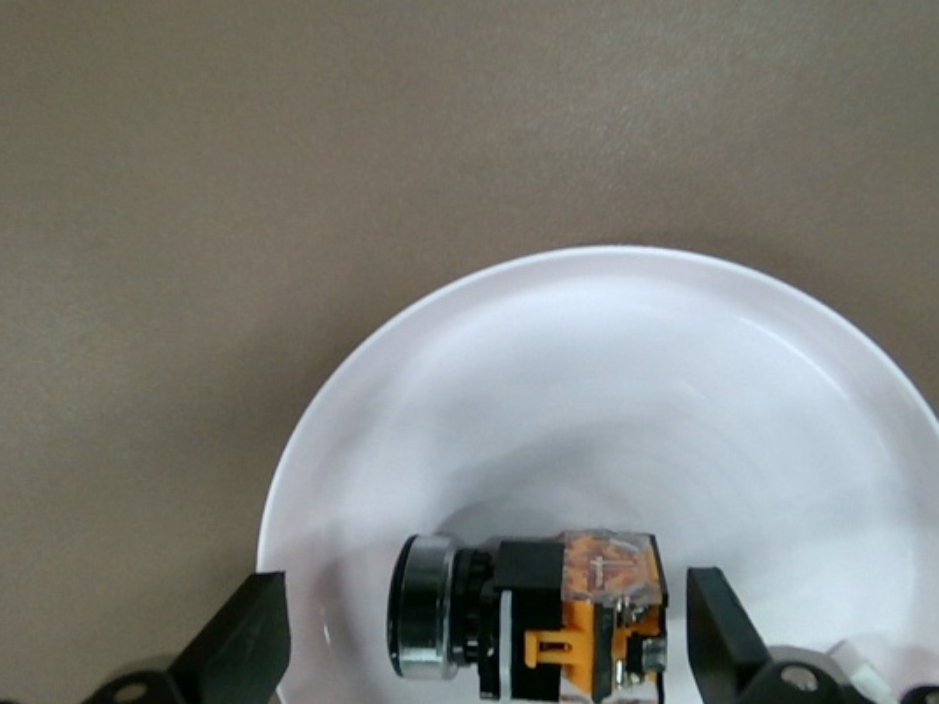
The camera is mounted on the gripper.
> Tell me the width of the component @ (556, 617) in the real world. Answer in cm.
About 3.7 cm.
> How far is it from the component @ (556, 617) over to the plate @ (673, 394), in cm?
About 6.3 cm.
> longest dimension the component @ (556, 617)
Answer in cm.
About 6.6 cm.
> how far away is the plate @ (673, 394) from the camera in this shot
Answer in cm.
About 17.8 cm.
